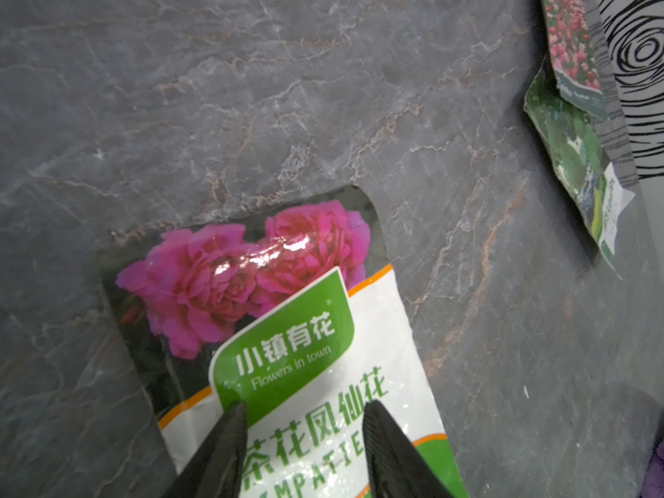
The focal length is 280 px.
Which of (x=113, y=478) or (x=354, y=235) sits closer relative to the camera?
(x=113, y=478)

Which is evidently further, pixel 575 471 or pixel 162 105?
pixel 575 471

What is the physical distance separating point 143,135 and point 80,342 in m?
0.063

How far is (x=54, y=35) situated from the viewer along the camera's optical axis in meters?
0.076

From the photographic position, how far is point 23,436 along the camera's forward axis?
6.3cm

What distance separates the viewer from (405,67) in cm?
16.2

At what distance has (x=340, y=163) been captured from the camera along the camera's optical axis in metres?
0.130

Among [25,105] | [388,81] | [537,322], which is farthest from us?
[537,322]

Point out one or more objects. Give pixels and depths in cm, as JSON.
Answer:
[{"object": "green-fruit packet", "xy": [572, 151], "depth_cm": 27.0}]

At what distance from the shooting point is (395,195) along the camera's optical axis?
0.484 ft

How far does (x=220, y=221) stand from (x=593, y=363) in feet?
1.054

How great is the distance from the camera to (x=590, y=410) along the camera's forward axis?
0.247 m

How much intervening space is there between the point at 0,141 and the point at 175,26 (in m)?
0.065

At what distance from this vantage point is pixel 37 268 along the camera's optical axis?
0.225 feet

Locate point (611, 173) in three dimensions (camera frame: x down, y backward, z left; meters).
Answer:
(-0.071, -0.313, -0.279)

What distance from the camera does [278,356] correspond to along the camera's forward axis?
3.91 inches

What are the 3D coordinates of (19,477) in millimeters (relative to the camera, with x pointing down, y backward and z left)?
(55, -62, 80)

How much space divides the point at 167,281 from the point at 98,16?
8.3 centimetres
